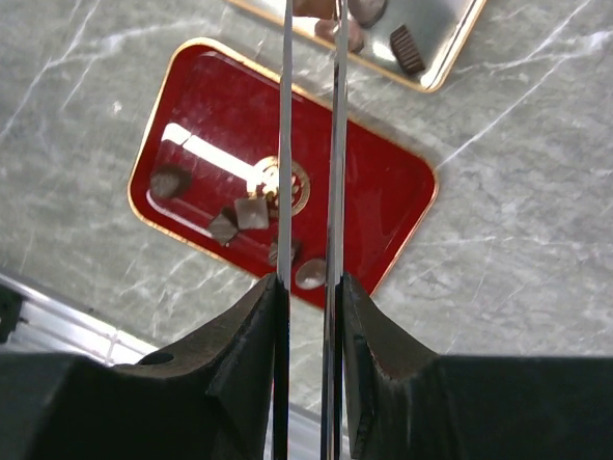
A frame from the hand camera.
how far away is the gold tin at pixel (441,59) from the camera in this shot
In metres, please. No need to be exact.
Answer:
0.31 m
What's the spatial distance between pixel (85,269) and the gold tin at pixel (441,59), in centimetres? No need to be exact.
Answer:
39 cm
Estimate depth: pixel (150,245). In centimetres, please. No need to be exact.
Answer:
41 cm
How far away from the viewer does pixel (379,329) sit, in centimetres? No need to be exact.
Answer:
9 cm
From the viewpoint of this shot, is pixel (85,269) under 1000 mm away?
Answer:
yes
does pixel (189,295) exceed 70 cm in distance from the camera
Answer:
no
